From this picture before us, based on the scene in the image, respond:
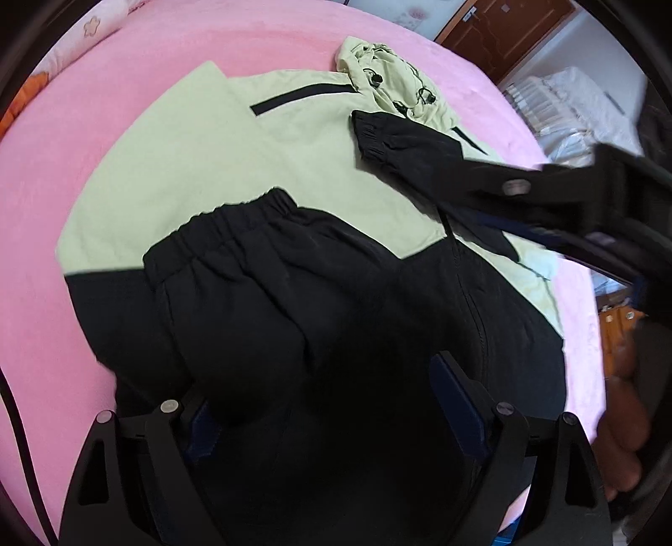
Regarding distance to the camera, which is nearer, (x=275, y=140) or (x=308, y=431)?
(x=308, y=431)

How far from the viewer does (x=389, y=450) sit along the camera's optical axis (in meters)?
0.153

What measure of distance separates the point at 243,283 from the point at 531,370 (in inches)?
13.22

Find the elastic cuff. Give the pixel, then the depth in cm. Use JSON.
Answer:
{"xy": [234, 223], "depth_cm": 13.9}

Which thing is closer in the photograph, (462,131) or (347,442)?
(347,442)

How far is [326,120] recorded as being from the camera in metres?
0.247

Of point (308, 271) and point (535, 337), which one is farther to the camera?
point (535, 337)

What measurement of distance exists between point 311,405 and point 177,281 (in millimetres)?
109

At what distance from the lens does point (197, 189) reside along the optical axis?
0.527 feet

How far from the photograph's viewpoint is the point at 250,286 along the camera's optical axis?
126 millimetres

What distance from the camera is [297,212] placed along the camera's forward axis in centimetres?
15.9

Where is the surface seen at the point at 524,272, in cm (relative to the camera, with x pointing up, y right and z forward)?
(1.7, 26.6, 29.2)

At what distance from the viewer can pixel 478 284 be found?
0.243 metres

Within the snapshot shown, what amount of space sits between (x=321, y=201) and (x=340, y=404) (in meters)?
0.154

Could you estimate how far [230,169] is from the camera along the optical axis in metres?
0.178

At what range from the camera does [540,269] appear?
311 mm

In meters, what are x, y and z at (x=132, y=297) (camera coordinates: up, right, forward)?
(-0.008, -0.115, 0.113)

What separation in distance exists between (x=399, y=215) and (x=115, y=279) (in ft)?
0.771
